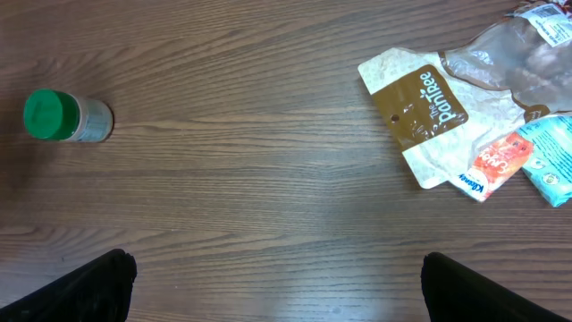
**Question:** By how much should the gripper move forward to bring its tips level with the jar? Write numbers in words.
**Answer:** Twenty-nine centimetres.

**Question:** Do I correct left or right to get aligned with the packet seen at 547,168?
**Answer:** Right.

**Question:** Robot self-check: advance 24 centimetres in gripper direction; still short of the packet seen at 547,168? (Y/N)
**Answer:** N.

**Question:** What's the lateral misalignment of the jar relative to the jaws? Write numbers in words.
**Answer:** Left by twenty-eight centimetres.

